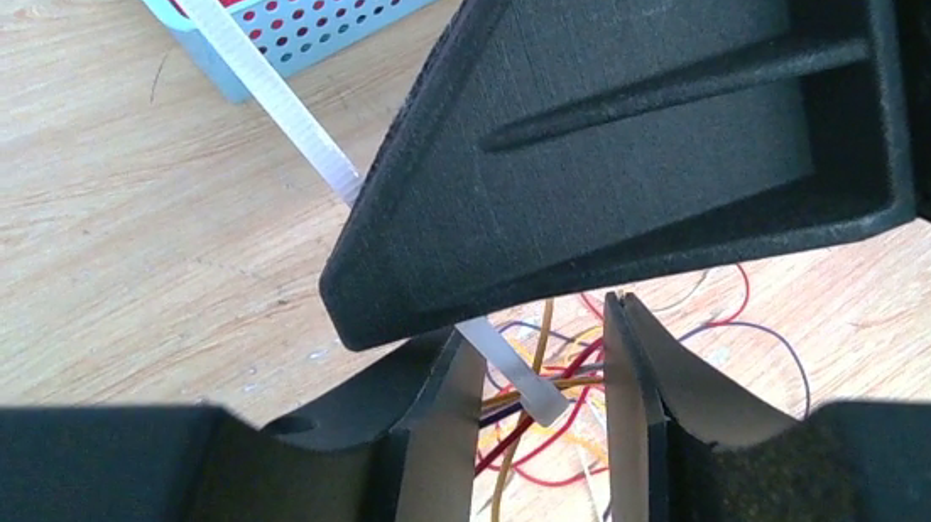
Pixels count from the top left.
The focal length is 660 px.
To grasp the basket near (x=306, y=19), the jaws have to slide left.
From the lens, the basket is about 0.423 m away.
